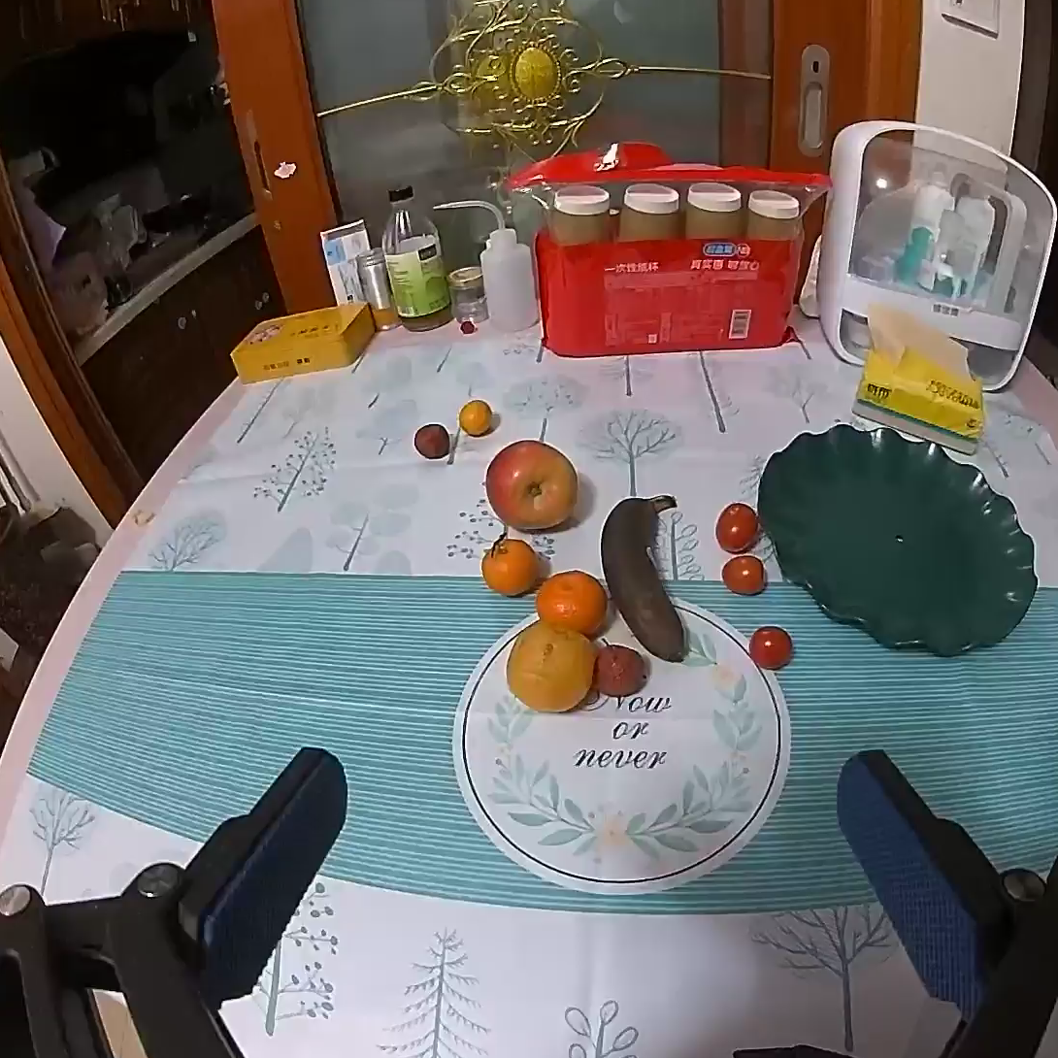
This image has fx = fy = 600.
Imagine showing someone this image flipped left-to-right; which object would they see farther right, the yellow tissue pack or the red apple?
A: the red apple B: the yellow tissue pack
A
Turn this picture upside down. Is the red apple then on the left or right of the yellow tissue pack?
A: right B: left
A
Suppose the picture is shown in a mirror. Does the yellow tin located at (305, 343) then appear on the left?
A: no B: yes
A
